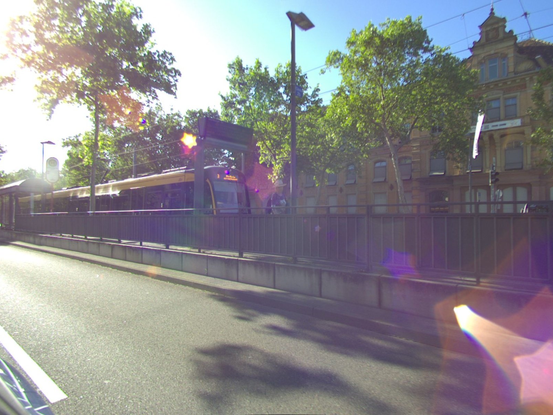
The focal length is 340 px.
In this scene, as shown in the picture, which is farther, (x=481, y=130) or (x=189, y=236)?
(x=481, y=130)

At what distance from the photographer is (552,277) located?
137 inches

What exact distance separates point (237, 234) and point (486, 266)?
14.4ft

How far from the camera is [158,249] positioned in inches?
369

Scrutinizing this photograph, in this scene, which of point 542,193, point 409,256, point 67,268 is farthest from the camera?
point 542,193

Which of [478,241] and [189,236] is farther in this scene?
[189,236]

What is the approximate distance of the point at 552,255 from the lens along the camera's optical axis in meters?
3.50

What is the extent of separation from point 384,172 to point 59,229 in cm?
3636

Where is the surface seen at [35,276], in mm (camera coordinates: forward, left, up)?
(9150, 6248, -1744)

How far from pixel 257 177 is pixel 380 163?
1580 cm

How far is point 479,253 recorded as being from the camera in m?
3.93

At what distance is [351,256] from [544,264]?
2.33m

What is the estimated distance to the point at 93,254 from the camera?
11681 millimetres

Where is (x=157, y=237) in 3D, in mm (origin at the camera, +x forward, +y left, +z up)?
(9065, 3098, -763)

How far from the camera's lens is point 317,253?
5544mm

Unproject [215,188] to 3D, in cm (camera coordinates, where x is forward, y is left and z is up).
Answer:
(1497, 265, 77)

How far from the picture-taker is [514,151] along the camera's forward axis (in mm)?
31596

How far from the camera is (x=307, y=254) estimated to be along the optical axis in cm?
569

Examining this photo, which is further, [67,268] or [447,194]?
[447,194]

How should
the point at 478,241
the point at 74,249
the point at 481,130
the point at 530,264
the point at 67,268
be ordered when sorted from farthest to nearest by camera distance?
the point at 481,130 → the point at 74,249 → the point at 67,268 → the point at 478,241 → the point at 530,264

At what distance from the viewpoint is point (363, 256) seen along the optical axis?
16.3ft

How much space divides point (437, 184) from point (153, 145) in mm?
39697

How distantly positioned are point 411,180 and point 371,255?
38.2 meters
